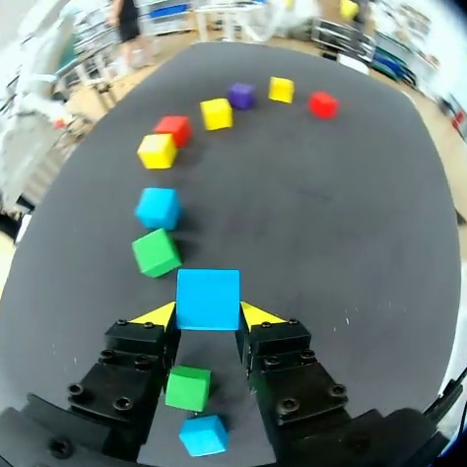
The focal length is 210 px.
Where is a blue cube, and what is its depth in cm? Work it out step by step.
Location: (207, 293)
Edge pixels: (176, 300), (239, 300)
Apparent span = 239 - 176 = 63 px
Real span ≈ 2.9 cm
Distance = focal length * real span / apparent span = 210 * 2.9 / 63 = 9.7 cm
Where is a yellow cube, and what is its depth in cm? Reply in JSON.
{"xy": [216, 110], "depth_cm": 23.3}
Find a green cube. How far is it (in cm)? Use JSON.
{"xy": [155, 250], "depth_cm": 16.7}
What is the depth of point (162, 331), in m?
0.072
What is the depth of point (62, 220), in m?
0.229
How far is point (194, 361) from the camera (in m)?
0.156
